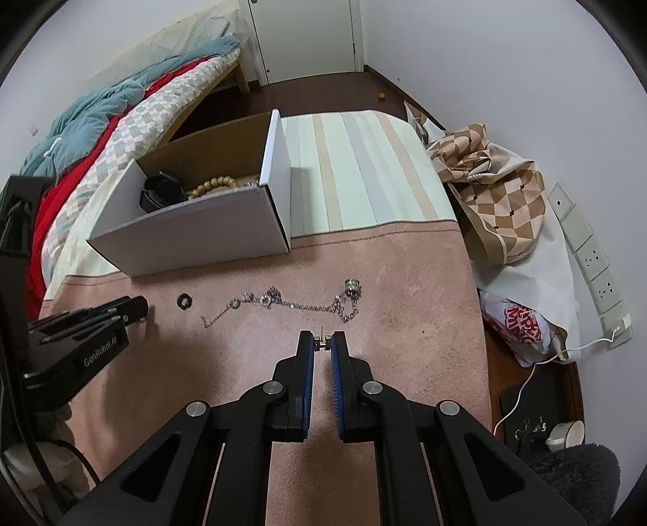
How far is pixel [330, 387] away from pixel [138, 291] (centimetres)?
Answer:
approx 19.7 centimetres
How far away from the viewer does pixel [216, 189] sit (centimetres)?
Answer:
Its depth is about 24.8 centimetres.
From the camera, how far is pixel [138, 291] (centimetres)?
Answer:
It's about 19.4 centimetres away.
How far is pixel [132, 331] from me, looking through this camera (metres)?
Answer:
The camera is 0.174 metres from pixel [132, 331].
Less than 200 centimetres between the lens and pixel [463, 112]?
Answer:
Yes.
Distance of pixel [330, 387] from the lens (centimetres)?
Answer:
Maybe 14.2 centimetres.
